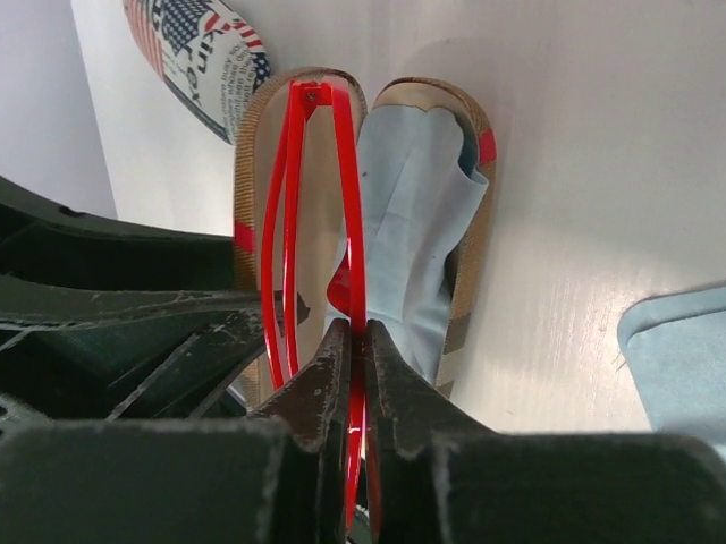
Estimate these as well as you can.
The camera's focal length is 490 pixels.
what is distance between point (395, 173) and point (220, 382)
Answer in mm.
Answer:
99mm
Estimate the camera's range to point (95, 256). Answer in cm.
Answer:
17.6cm
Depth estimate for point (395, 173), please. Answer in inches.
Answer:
7.2in
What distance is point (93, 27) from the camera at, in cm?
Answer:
46.4cm
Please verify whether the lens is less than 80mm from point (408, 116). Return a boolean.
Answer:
false
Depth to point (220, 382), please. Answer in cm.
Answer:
17.2cm
